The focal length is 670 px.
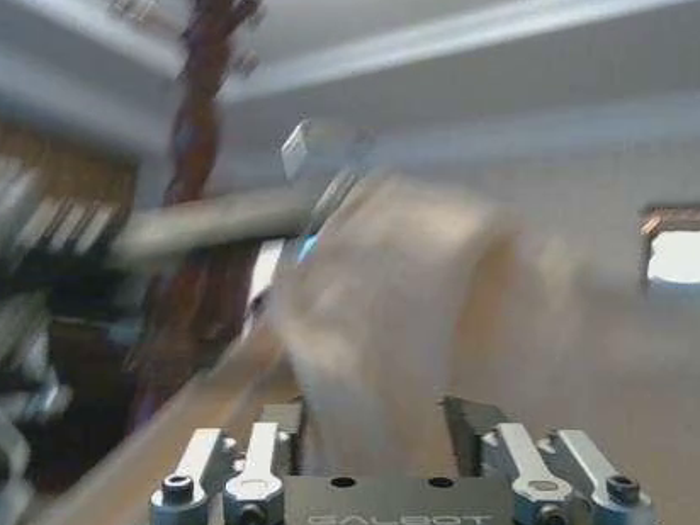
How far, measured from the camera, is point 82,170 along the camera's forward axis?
17.737ft

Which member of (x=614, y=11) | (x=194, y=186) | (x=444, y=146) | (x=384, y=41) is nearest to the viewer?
(x=194, y=186)

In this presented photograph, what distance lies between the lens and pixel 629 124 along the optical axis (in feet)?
12.284

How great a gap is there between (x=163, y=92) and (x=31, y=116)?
3.576 feet

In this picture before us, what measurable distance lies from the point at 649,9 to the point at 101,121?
3562 millimetres

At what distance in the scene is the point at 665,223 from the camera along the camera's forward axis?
11.347ft

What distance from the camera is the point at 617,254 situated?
11.977 ft

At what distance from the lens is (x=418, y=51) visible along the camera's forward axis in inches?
136.28

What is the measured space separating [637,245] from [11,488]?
315.5cm

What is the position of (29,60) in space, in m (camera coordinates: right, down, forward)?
(-2.027, -1.281, 4.174)

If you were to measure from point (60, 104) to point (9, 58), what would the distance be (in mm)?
413

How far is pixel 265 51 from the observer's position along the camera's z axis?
12.719 ft

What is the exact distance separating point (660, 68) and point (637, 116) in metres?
0.478

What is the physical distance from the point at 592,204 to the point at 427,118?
3.930 ft

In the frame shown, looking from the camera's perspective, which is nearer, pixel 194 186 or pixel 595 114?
pixel 194 186

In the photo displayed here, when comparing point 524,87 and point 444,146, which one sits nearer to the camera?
point 524,87

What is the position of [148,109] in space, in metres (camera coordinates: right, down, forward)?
(-1.468, -1.115, 4.836)

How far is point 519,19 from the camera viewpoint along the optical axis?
3.103 metres

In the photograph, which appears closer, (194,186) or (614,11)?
(194,186)

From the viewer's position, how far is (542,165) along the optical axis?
404.8 cm

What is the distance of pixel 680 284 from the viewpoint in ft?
10.939

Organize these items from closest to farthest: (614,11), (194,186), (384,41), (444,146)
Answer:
(194,186) → (614,11) → (384,41) → (444,146)

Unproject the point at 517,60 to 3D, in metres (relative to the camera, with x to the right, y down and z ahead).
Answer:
(0.850, -1.028, 3.387)
